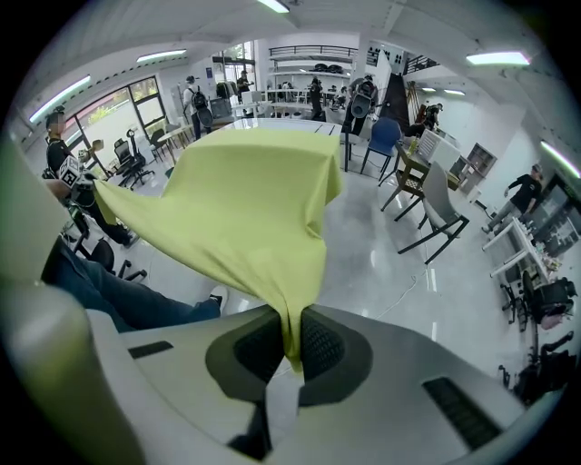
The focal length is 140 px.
The range from the camera to pixel 384,268 is 125 centimetres.
The photo places pixel 351,291 at a depth of 114 centimetres.
From the look of it, pixel 386,193 is 193 centimetres from the camera.
